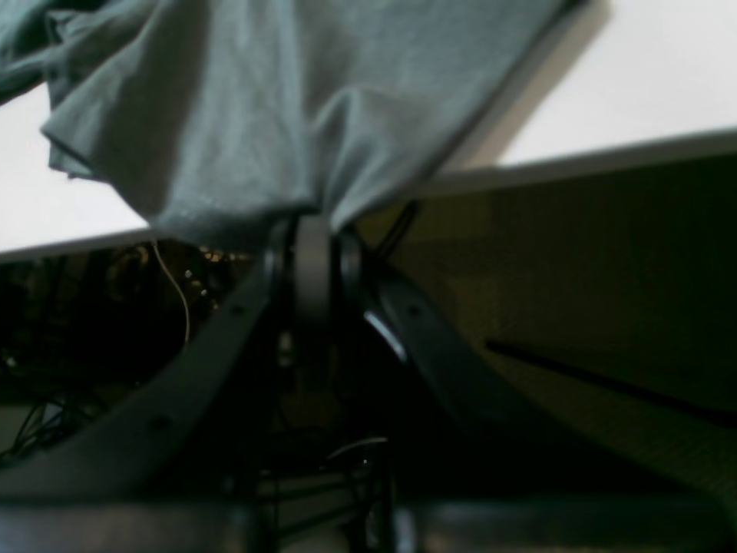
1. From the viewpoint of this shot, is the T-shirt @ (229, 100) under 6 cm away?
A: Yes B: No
B
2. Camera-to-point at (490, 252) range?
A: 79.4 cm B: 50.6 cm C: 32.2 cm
A
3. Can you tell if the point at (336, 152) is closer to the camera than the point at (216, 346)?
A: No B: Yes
A
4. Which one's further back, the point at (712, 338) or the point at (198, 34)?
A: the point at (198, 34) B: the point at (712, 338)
B
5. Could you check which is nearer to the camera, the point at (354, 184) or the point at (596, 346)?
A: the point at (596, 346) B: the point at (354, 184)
B
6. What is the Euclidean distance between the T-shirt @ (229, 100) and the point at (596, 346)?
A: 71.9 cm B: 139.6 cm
A
